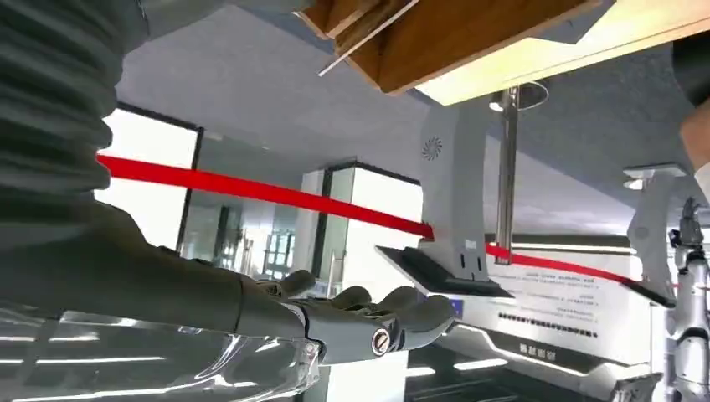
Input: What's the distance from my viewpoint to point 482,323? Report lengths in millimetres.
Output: Estimated at 7629 mm.
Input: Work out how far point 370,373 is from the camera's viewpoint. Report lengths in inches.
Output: Maybe 133.1 in.
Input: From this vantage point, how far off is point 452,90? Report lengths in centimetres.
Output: Somewhere near 42.5 cm.
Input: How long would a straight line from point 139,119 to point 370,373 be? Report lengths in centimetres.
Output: I'd say 292.6 cm.
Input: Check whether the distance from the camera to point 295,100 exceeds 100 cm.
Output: yep
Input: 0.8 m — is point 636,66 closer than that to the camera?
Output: nope
